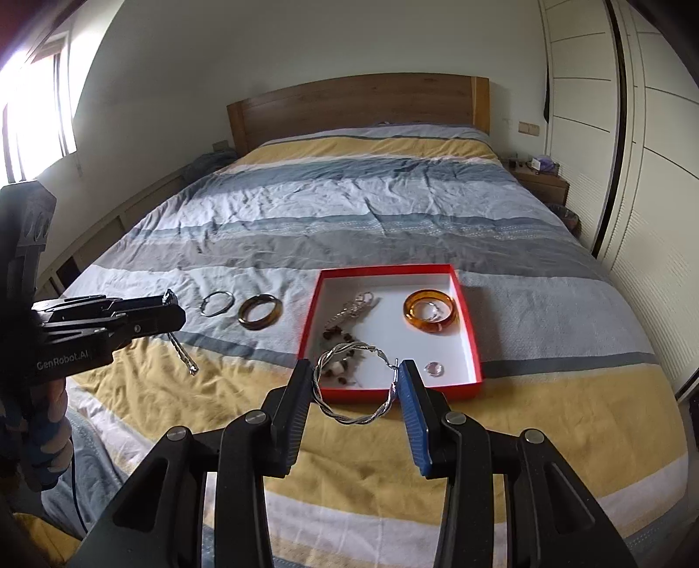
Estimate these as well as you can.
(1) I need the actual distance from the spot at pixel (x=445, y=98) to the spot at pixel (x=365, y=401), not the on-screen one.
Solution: Best guess: 181.6 centimeters.
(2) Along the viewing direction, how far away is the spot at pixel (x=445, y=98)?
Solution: Estimated at 130.6 centimeters.
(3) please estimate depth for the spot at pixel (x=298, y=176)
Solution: Looks like 103.0 centimeters.
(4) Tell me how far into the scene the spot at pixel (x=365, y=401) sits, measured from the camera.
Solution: Looks like 27.2 centimeters.
